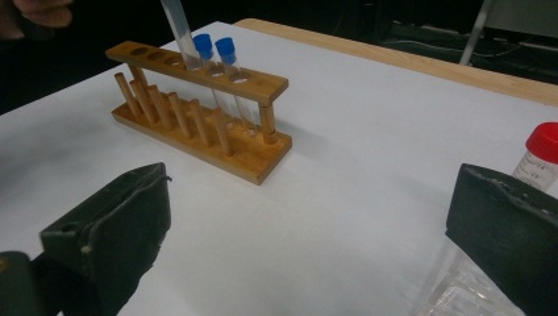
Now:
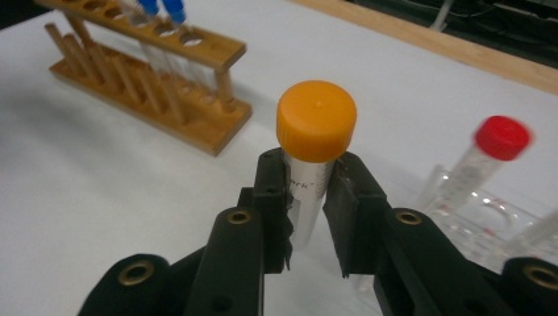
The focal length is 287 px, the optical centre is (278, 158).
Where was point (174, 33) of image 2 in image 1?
[224, 74]
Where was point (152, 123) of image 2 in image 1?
[199, 155]
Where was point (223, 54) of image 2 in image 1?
[267, 89]
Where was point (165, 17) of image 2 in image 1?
[218, 61]
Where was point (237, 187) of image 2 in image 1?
[281, 214]
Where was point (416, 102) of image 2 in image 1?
[453, 130]
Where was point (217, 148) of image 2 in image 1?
[261, 176]
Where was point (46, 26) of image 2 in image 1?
[116, 75]
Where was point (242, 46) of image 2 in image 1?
[285, 81]
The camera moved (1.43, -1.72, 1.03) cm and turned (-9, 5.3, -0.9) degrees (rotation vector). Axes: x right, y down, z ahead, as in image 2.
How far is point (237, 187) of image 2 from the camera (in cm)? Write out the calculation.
In image 1: (281, 214)
Lens distortion: small
With the camera's turn undone = (281, 214) rotated by (9, -5.3, 0.9) degrees = (254, 168)
Shift in y = 168 - 187 = -19 px
Pixels from centre = 168 - 158 = 10 px
Depth = (focal length * move down - pixels from centre * move ahead) / shift = (287 * (-1.72) - 10 * 1.03) / (-19) = (-493.64 - 10.3) / (-19) = -503.94 / (-19) = 26.5 cm
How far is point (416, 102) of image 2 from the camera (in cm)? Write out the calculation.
In image 1: (453, 130)
Lens distortion: small
With the camera's turn undone = (453, 130) rotated by (9, -5.3, 0.9) degrees = (423, 89)
Shift in y = 89 - 102 = -13 px
Pixels from centre = 89 - 158 = -69 px
Depth = (focal length * move down - pixels from centre * move ahead) / shift = (287 * (-1.72) - (-69) * 1.03) / (-13) = (-493.64 - (-71.07)) / (-13) = -422.57 / (-13) = 32.5 cm
